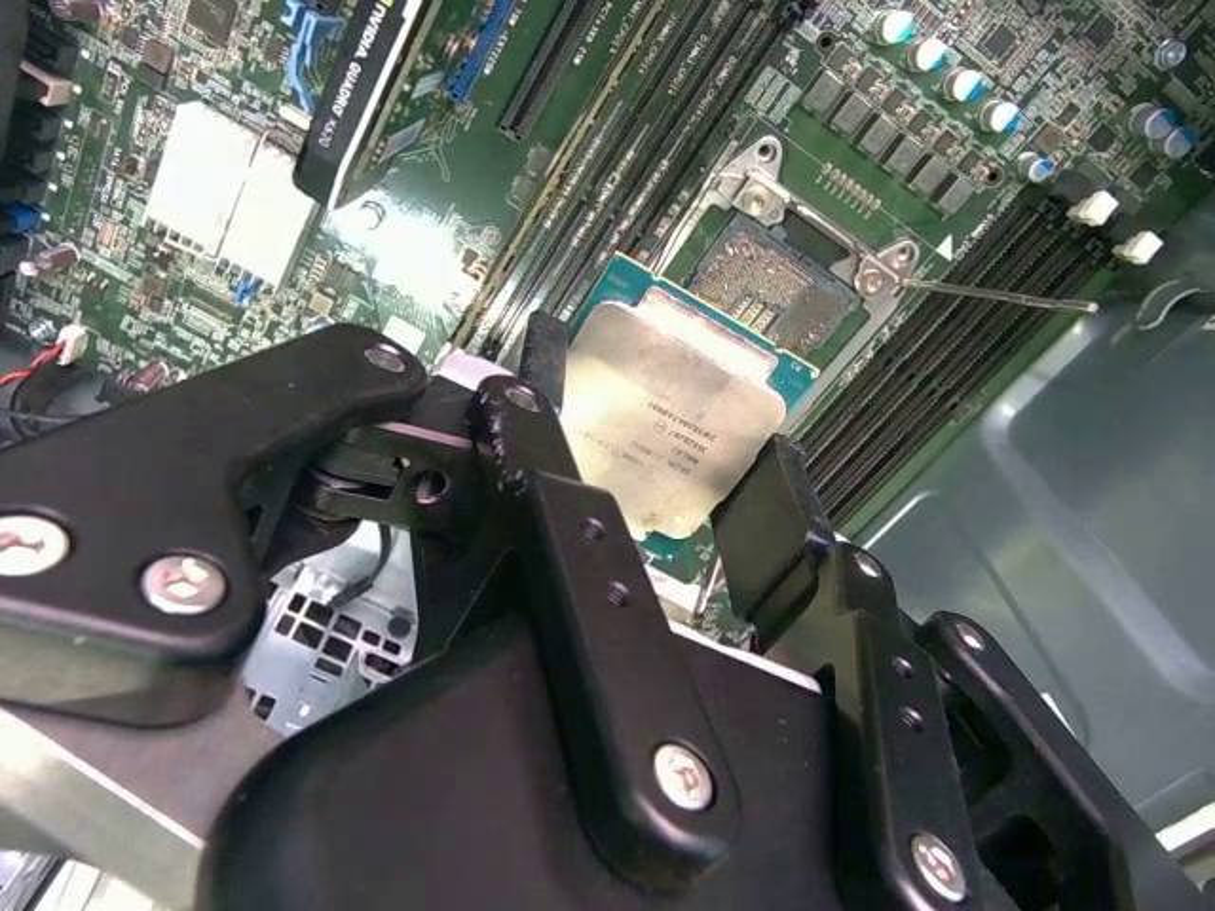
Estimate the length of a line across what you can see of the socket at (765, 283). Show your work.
True size ≈ 5.3 cm
Edges: (709, 247), (838, 331)
Size in pixels = √((838 − 709)² + (331 − 247)²) = 154 px
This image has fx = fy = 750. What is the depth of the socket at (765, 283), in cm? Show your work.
Depth = focal length × true size / size in pixels = 750 × 5.3 / 154 = 25.8 cm
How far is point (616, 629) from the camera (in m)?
0.072
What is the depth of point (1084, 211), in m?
0.217
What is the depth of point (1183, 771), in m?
0.159
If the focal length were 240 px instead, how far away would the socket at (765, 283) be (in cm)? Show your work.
Depth = focal length × true size / size in pixels = 240 × 5.3 / 154 = 8.3 cm
